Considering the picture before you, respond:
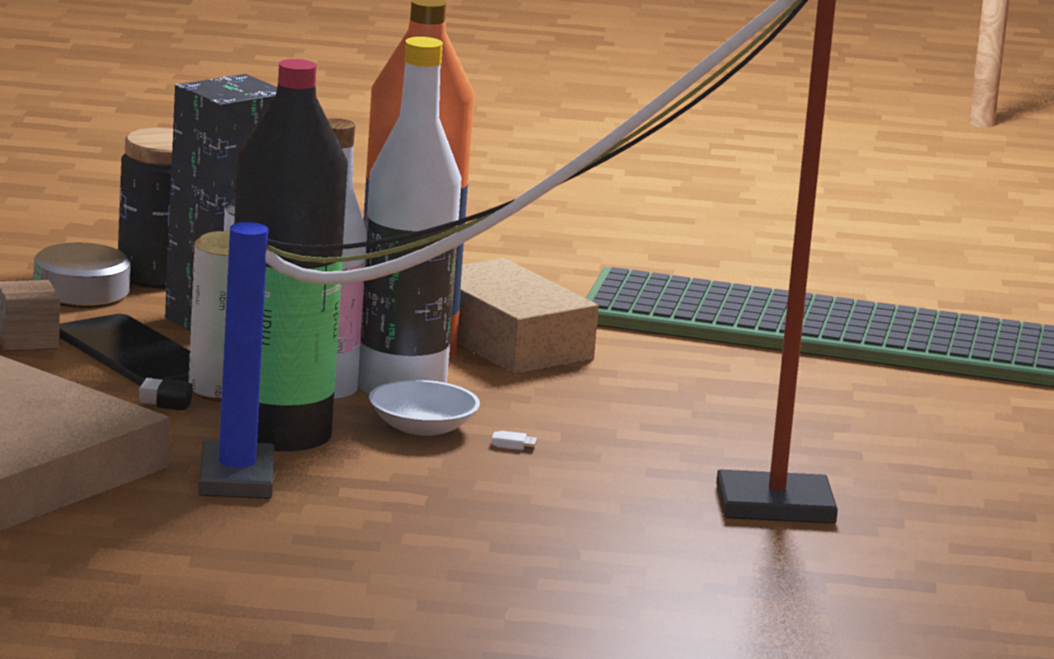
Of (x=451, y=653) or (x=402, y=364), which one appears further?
(x=402, y=364)

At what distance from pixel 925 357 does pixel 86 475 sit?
81.2 cm

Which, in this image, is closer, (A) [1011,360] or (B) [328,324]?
(B) [328,324]

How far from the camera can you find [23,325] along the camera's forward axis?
322.3cm

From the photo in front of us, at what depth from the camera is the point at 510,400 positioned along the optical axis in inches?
126.10

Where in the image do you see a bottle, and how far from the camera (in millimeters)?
(296, 211), 2989 millimeters

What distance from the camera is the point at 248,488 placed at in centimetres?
295.4

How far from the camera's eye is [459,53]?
13.850ft

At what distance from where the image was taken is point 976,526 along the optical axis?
3012mm

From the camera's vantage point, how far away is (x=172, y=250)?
3306 mm

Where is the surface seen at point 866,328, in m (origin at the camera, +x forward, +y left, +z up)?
(3.402, -0.304, 0.001)

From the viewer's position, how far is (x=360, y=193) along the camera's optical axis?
3.712 m

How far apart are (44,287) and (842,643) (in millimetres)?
839

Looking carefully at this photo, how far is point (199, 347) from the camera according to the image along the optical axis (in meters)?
3.138

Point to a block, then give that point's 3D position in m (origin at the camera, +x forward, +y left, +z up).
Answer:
[29, 315], at (3.222, 0.422, 0.012)

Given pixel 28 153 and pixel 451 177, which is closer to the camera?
pixel 451 177

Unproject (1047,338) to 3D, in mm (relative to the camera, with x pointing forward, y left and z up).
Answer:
(3406, -467, -8)

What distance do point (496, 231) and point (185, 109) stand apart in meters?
0.468

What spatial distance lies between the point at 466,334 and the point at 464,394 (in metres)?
0.169
